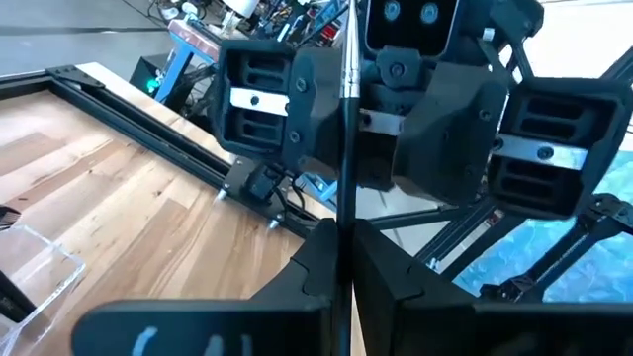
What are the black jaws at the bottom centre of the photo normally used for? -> They are used for gripping and holding objects.
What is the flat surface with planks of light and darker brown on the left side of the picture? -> It is a wooden tabletop.
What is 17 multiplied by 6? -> 102
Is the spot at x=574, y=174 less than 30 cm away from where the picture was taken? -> yes
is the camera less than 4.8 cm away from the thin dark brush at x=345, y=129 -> no
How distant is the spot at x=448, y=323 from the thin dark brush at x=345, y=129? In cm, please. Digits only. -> 6.5
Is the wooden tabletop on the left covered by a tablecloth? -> No, the wooden surface is bare.
